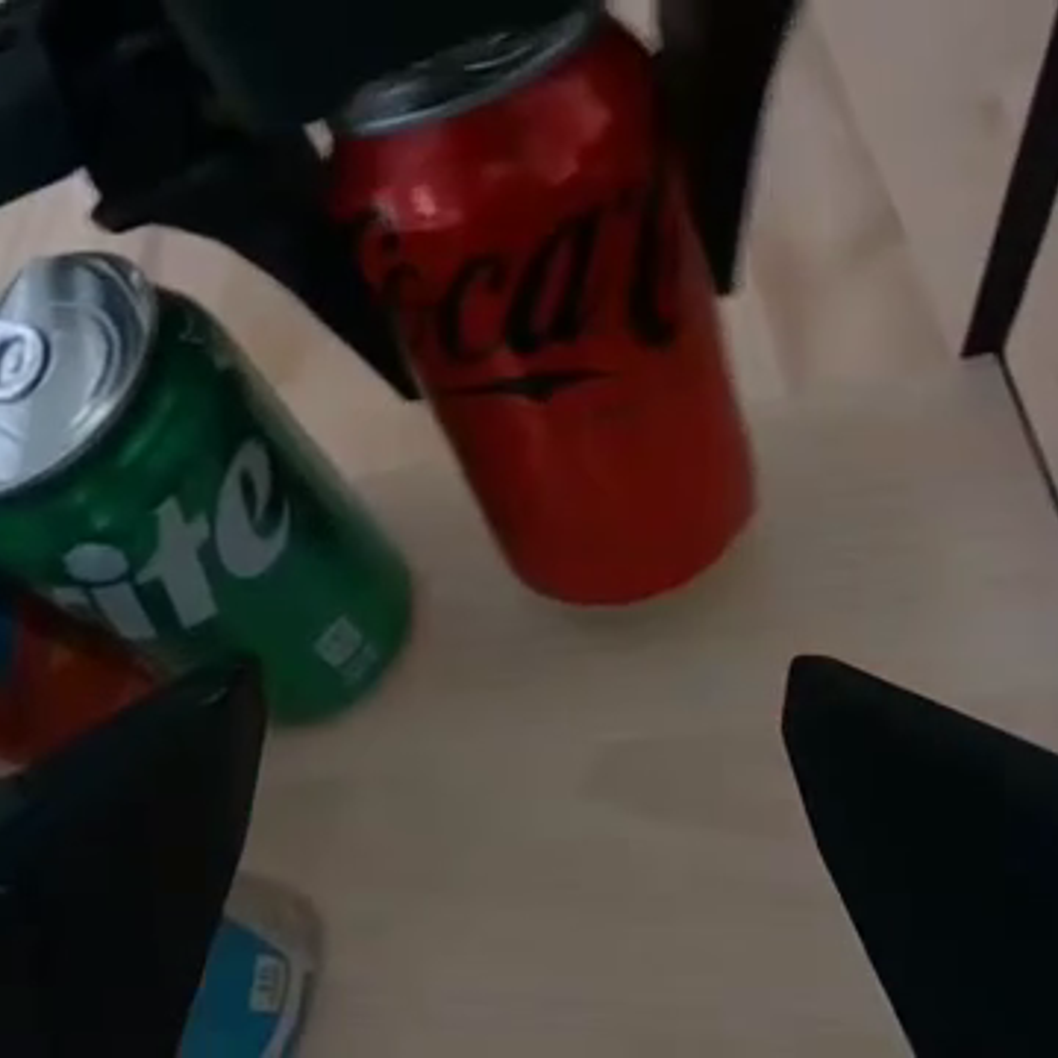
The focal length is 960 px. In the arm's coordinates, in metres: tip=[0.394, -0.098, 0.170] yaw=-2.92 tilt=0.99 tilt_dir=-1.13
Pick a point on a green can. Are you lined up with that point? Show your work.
Green can: pixel (192, 504)
Where the gripper would land, going straight down: (674, 932)
Gap right in the picture ~ -0.068 m
Gap up in the picture ~ 0.059 m
Picture right, in the arm's axes = (cos(yaw), sin(yaw)) = (cos(-2.92), sin(-2.92)) = (-0.976, -0.220)
Picture up, in the arm's axes = (-sin(yaw), cos(yaw)) = (0.220, -0.976)
Move = gap right * picture right + gap up * picture up = -0.068 * (-0.976, -0.220) + 0.059 * (0.220, -0.976) = (0.079, -0.043) m
Goal = tip + move = (0.394, -0.098) + (0.079, -0.043) = (0.473, -0.141) m
Length of the move = sqrt(0.079**2 + (-0.043)**2) = 0.090 m
Lined up (within 0.02 m)? 0.090 >= 0.02, so no
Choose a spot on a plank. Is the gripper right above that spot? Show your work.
Plank: pixel (883, 589)
Where the gripper would land, going straight down: (674, 932)
Gap right in the picture ~ 0.060 m
Gap up in the picture ~ 0.074 m
Picture right, in the arm's axes = (cos(yaw), sin(yaw)) = (cos(-2.92), sin(-2.92)) = (-0.976, -0.220)
Picture up, in the arm's axes = (-sin(yaw), cos(yaw)) = (0.220, -0.976)
Move = gap right * picture right + gap up * picture up = 0.060 * (-0.976, -0.220) + 0.074 * (0.220, -0.976) = (-0.042, -0.085) m
Goal = tip + move = (0.394, -0.098) + (-0.042, -0.085) = (0.352, -0.183) m
Length of the move = sqrt((-0.042)**2 + (-0.085)**2) = 0.095 m
Lined up (within 0.02 m)? 0.095 >= 0.02, so no
